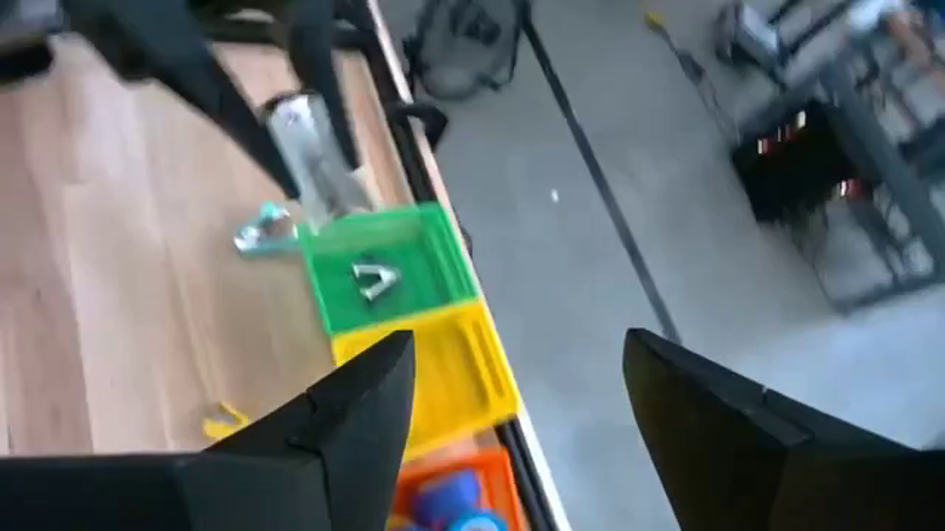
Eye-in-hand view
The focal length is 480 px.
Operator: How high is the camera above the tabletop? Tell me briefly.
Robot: The camera is 46.0 cm above the tabletop.
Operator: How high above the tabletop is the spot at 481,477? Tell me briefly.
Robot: The spot at 481,477 is 4.0 cm above the tabletop.
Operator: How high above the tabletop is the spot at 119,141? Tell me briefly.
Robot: The spot at 119,141 is 0.0 cm above the tabletop.
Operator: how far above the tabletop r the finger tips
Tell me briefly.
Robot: The tool tip's height over the tabletop is 36.8 cm.
